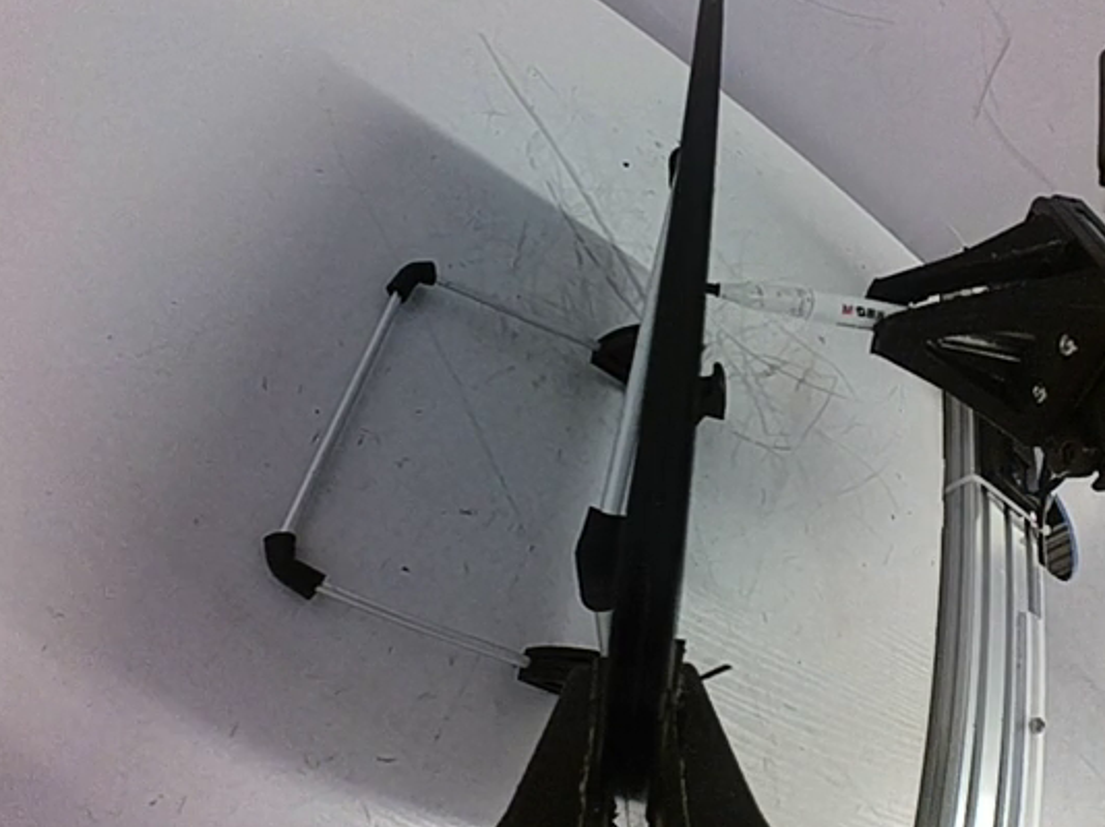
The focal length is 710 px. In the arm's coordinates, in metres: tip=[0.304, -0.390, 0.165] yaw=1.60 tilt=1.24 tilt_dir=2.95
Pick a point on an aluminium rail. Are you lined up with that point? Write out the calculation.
Aluminium rail: pixel (988, 675)
Spot straight below the gripper: (392, 760)
Gap right in the image ≈ 0.339 m
Gap up in the image ≈ 0.059 m
Image right, in the arm's axes = (cos(yaw), sin(yaw)) = (cos(1.60), sin(1.60)) = (-0.029, 1.000)
Image up, in the arm's axes = (-sin(yaw), cos(yaw)) = (-1.000, -0.029)
Move = gap right × image right + gap up × image up = 0.339 × (-0.029, 1.000) + 0.059 × (-1.000, -0.029) = (-0.069, 0.337) m
Target = tip + move = (0.304, -0.390) + (-0.069, 0.337) = (0.235, -0.053) m
Distance to move = √((-0.069)² + 0.337²) = 0.344 m
Lined up (within 0.02 m)? 0.344 ≥ 0.02, so no
